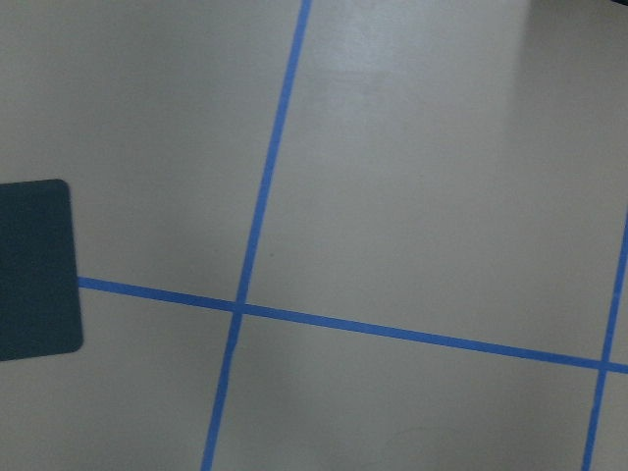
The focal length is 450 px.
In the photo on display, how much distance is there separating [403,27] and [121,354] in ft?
1.424

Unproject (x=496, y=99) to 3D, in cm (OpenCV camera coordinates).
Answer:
(19.4, -14.3, 48.2)

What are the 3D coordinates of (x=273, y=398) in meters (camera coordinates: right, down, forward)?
(-0.041, 0.165, 0.452)

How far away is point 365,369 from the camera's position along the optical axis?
1.522 ft

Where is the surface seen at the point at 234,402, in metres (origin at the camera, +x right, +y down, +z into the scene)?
(-0.079, 0.167, 0.447)

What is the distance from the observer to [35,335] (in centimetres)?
42.6

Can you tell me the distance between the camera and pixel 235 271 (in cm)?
44.9

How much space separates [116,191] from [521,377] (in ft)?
1.503

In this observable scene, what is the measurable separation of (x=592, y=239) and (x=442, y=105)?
22.2 centimetres

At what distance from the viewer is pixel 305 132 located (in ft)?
1.502

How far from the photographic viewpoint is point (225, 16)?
1.475ft

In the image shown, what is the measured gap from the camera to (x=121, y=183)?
17.18 inches

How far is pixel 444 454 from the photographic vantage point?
1.553 feet

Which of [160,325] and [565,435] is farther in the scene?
[565,435]

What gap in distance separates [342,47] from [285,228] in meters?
0.194

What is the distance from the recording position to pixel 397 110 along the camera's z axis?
0.469m

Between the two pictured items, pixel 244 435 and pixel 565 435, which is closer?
pixel 244 435

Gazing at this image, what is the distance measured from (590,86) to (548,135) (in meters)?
0.075

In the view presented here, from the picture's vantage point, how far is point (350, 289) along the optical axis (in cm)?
46.2

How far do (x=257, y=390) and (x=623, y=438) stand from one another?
0.409 meters
